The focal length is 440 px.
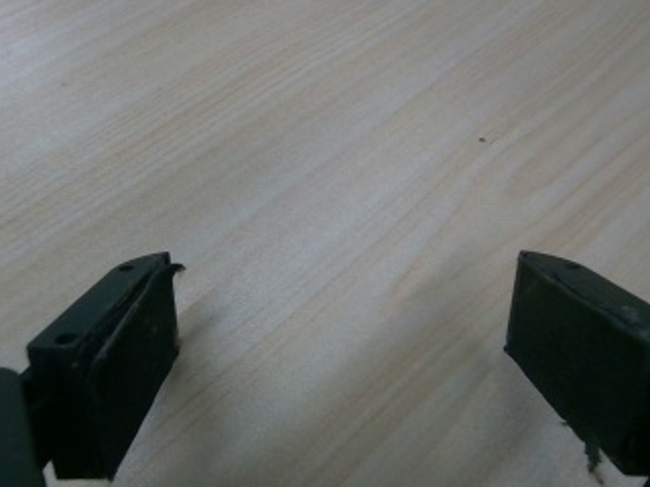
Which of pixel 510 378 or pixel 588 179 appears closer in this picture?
pixel 510 378

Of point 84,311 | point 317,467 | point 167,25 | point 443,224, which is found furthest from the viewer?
point 167,25

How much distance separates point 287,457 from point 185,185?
7.8 centimetres

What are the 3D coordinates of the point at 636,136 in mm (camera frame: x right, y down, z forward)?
(101, -35, 146)

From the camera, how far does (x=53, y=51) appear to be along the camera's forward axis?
14.3 centimetres

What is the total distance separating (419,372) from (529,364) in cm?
2.8

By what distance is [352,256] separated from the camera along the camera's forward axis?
0.401ft

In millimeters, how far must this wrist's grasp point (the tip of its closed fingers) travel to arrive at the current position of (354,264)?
8

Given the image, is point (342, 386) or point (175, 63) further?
point (175, 63)

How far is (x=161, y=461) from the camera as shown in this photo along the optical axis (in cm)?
9.9

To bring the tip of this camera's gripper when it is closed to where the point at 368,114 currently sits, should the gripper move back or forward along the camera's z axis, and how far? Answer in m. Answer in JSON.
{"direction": "forward", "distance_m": 0.028}

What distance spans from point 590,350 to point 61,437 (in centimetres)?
8.3

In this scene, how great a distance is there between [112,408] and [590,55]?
18.3cm

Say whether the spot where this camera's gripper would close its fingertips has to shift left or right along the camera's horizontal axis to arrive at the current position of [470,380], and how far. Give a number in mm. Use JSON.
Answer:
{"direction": "right", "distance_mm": 31}

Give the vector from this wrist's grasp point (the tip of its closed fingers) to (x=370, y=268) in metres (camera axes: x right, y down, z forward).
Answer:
(0.007, -0.001, 0.007)

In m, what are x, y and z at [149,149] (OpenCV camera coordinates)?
(-0.053, -0.028, 0.131)

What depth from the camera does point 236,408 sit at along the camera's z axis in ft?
0.343

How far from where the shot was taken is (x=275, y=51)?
0.150 metres

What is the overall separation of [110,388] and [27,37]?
139 millimetres

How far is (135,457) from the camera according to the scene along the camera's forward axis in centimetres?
9.9

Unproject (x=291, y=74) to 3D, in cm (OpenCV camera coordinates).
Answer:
(-1.1, -5.7, 14.6)

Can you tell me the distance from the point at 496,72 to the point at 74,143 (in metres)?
0.140

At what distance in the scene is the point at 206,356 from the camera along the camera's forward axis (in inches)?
4.28

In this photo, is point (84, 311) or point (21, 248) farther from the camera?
point (21, 248)

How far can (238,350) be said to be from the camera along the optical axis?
110 mm

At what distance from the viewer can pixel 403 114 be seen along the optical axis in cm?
14.3

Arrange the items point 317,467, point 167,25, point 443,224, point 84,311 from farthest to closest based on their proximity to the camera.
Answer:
point 167,25 > point 443,224 > point 317,467 > point 84,311
